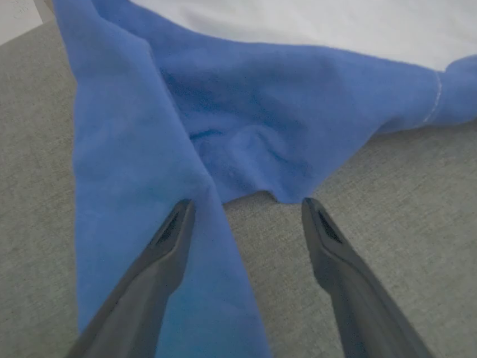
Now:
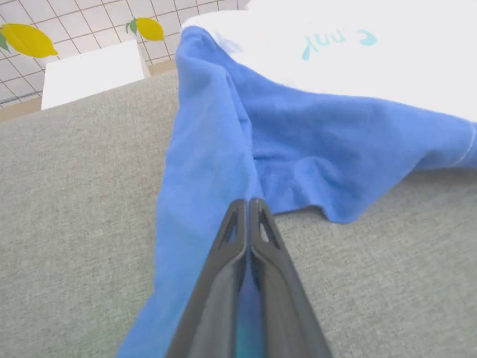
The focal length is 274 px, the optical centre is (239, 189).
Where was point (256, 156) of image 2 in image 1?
[186, 134]
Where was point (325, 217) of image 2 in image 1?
[276, 201]
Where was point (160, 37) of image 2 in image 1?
out of view
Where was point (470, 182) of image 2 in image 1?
[428, 134]
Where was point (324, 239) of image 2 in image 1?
[279, 227]
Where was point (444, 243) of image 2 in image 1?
[404, 210]
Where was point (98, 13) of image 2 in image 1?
out of view
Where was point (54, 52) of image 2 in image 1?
out of view
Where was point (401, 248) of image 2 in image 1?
[360, 223]
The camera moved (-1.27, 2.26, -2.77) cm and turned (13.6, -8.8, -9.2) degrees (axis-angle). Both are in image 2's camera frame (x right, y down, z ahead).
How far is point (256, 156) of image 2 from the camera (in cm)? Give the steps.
Same point in image 1: (186, 134)
Lens distortion: small
Corrected for the turn = (186, 134) rotated by (-13.6, 8.8, 9.2) degrees = (233, 196)
Disparity in y = 196 - 156 = 40 px
Pixels from centre = 196 - 189 = 7 px
Depth = (focal length * move down - pixels from centre * move ahead) / disparity = (274 * 2.26 - 7 * (-2.77)) / 40 = (619.24 - (-19.39)) / 40 = 638.63 / 40 = 16.0 cm
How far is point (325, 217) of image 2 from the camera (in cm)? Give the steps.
Same point in image 1: (276, 201)
Lens distortion: small
Corrected for the turn = (276, 201) rotated by (-13.6, 8.8, 9.2) degrees = (315, 279)
Disparity in y = 279 - 217 = 62 px
Pixels from centre = 279 - 189 = 90 px
Depth = (focal length * move down - pixels from centre * move ahead) / disparity = (274 * 2.26 - 90 * (-2.77)) / 62 = (619.24 - (-249.3)) / 62 = 868.54 / 62 = 14.0 cm
